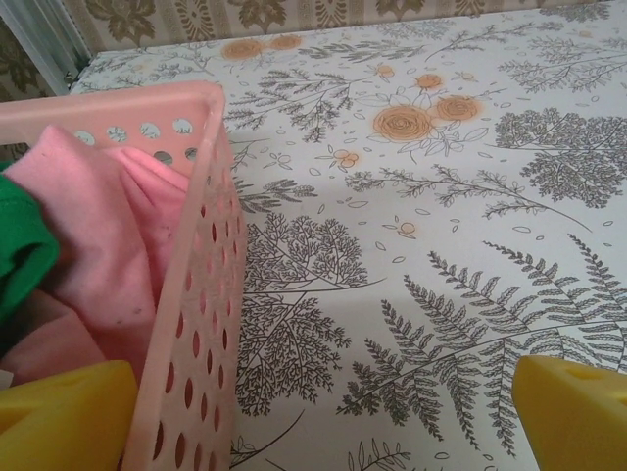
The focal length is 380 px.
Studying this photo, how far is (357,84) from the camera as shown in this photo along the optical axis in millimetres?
297

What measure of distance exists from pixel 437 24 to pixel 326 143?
0.633 feet

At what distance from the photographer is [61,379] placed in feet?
0.266

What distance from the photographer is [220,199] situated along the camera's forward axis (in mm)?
152

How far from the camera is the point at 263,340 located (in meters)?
0.175

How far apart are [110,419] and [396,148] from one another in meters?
0.213

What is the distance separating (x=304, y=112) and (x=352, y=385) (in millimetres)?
198

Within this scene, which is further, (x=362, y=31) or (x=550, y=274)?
(x=362, y=31)

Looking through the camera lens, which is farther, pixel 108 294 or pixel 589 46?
pixel 589 46

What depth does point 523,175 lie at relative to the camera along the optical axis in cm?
22.3

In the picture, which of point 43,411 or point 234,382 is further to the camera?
point 234,382

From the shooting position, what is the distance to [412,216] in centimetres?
21.1

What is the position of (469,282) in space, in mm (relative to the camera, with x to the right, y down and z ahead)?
(74, 22, 183)

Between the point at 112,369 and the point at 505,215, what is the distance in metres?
0.196

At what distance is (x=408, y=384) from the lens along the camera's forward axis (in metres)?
0.157

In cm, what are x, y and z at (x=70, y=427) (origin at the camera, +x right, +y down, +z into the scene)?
(-4.7, 3.6, 7.2)

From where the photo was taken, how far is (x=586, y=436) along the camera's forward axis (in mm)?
70

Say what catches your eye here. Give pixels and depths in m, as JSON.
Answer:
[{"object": "pink shirt", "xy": [109, 226], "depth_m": 0.141}]
